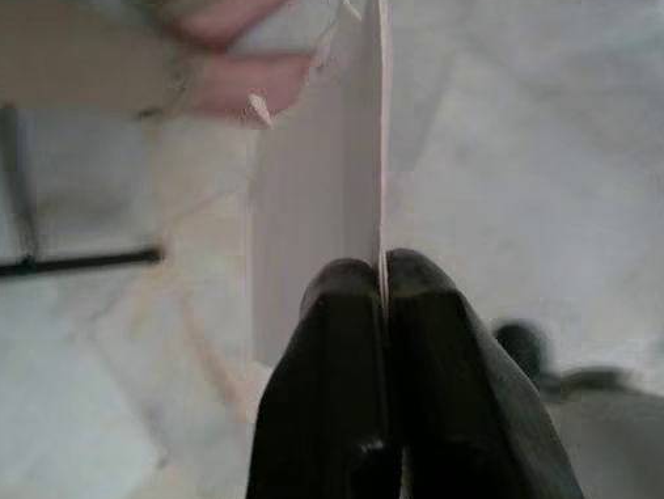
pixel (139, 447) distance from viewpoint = 79.3 cm
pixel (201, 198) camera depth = 77.5 cm
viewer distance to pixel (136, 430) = 79.3 cm
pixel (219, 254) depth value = 75.4 cm
